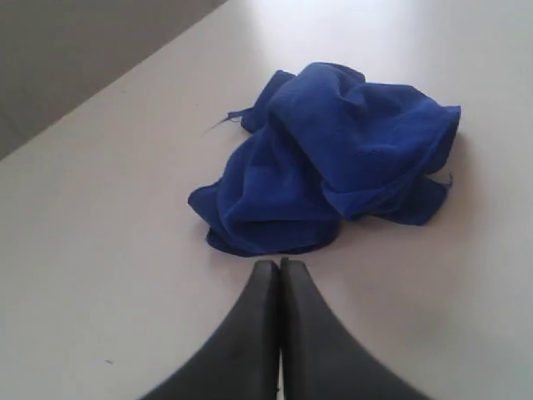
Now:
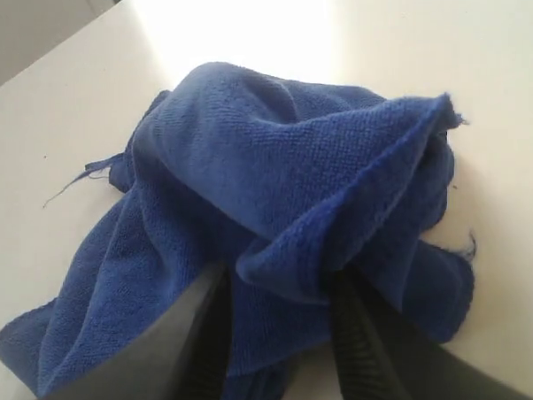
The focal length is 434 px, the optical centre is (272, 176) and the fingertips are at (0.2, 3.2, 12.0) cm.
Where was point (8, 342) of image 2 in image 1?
[196, 200]
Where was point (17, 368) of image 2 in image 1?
[202, 212]
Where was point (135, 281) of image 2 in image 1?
[267, 177]
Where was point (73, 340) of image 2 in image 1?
[235, 201]
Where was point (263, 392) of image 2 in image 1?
[327, 231]
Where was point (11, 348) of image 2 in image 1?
[199, 202]
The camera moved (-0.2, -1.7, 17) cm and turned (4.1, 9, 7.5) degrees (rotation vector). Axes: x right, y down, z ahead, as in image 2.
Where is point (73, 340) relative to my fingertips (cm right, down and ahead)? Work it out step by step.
Same point in image 1: (235, 201)
Lens distortion: small
Corrected for the turn = (235, 201) rotated by (-4.1, -9, -7.5) degrees = (170, 243)
Parallax in x = 170 - 73 = 97 px
Pixels from centre = 170 - 272 = -102 px
Depth = (focal length * move right - pixels from centre * move ahead) / parallax = (434 * (-0.2) - (-102) * 17) / 97 = (-86.8 - (-1734)) / 97 = 1647.2 / 97 = 17.0 cm
Right of the camera = (x - centre x) * depth / focal length = (73 - 272) * 17.0 / 434 = -7.8 cm
Down from the camera = (y - centre y) * depth / focal length = (340 - 176) * 17.0 / 434 = 6.4 cm
Offset = (right, down, depth) - fingertips = (-7.8, 6.4, 17.0) - (0.2, 3.2, 12.0) = (-8.0, 3.2, 5.0) cm
Between the fingers? no
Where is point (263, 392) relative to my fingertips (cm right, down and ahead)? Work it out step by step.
Same point in image 1: (327, 231)
Lens distortion: small
Corrected for the turn = (327, 231) rotated by (-4.1, -9, -7.5) degrees = (268, 259)
Parallax in y = 259 - 392 = -133 px
Pixels from centre = 259 - 176 = 83 px
Depth = (focal length * move down - pixels from centre * move ahead) / parallax = (434 * (-1.7) - 83 * 17) / (-133) = (-737.8 - 1411) / (-133) = -2148.8 / (-133) = 16.2 cm
Right of the camera = (x - centre x) * depth / focal length = (263 - 272) * 16.2 / 434 = -0.3 cm
Down from the camera = (y - centre y) * depth / focal length = (392 - 176) * 16.2 / 434 = 8.1 cm
Offset = (right, down, depth) - fingertips = (-0.3, 8.1, 16.2) - (0.2, 3.2, 12.0) = (-0.5, 4.9, 4.2) cm
Between the fingers? no
